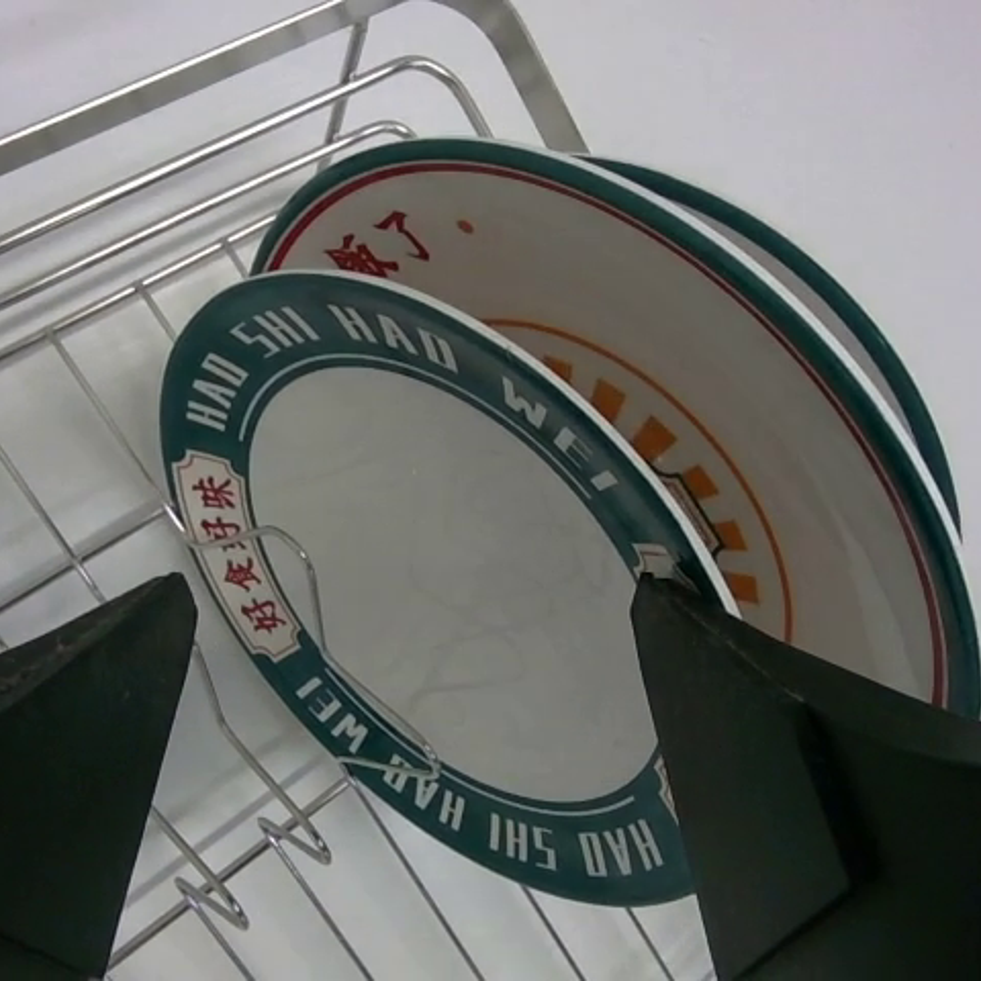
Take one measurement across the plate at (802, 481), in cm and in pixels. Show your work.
True size ≈ 13.7 cm
Edge pixels: (353, 155), (968, 595)
Size in the image = sqrt((968 - 353)^2 + (595 - 155)^2) = 756 px
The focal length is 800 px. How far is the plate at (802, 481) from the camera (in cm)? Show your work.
Depth = focal length * true size / size in the image = 800 * 13.7 / 756 = 14.5 cm
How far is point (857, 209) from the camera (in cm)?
38.2
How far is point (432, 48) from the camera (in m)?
0.30
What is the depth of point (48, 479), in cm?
25.2
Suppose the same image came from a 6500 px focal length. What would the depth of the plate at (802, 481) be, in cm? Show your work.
Depth = focal length * true size / size in the image = 6500 * 13.7 / 756 = 117.8 cm
